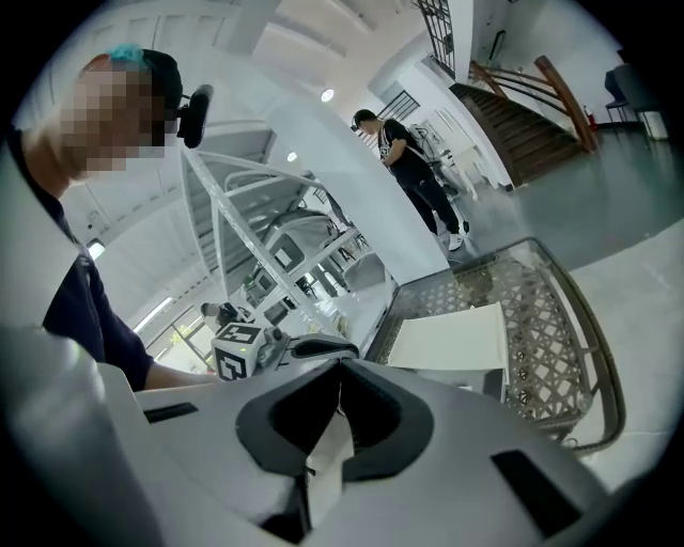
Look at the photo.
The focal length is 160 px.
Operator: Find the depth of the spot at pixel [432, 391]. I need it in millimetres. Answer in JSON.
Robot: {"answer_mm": 66}
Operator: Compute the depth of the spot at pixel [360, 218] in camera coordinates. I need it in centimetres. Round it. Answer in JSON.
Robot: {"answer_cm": 72}
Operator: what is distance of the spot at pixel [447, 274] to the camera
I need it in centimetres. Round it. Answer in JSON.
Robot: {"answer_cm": 60}
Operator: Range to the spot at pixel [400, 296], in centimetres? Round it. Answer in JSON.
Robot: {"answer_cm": 72}
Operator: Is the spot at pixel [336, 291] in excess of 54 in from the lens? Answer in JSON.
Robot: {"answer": true}
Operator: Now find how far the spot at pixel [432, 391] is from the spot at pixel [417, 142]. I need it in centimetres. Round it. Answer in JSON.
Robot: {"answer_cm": 170}
